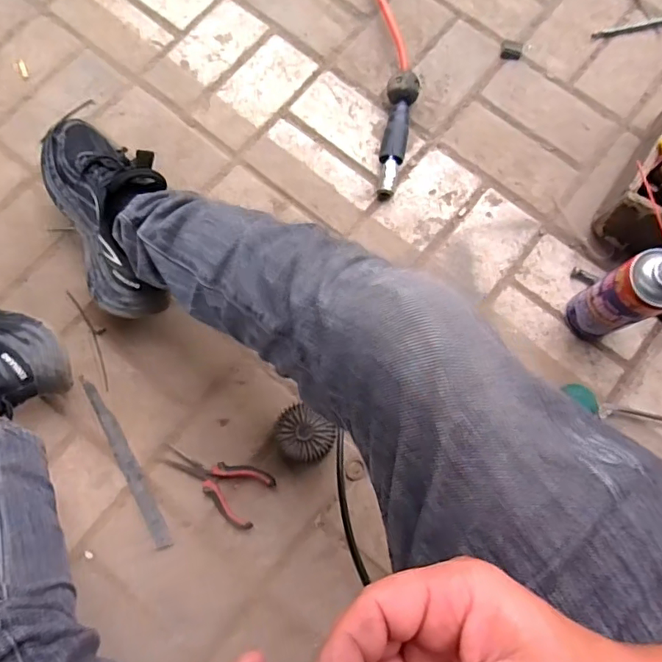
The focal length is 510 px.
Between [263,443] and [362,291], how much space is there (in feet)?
1.103

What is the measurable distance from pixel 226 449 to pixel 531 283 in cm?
45.0

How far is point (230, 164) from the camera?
716mm

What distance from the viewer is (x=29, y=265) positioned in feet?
2.237

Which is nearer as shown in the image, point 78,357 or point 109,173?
point 109,173

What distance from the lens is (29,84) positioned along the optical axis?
74.1 cm

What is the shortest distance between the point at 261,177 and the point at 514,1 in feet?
1.555

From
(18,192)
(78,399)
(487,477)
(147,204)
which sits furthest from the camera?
(18,192)

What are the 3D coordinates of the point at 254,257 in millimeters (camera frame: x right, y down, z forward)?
(-66, -63, 441)

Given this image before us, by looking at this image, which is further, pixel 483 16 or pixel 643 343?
pixel 483 16

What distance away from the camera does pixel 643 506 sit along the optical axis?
31.4 centimetres

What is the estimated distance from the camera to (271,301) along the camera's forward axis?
41.7cm

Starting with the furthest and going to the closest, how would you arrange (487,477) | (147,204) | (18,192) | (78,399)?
(18,192) → (78,399) → (147,204) → (487,477)

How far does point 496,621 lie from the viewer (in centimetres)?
18.9

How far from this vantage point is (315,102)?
73.7 centimetres

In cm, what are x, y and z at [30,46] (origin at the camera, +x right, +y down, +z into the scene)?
(-44.1, -41.8, 75.2)

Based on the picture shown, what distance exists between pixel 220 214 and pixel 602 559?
42.0 centimetres

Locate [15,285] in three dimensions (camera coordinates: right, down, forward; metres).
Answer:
(-0.415, -0.060, 0.674)

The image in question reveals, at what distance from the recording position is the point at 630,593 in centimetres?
28.7

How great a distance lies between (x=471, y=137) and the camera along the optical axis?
73.1 cm

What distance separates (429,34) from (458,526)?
0.722 meters

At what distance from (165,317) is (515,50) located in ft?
2.083
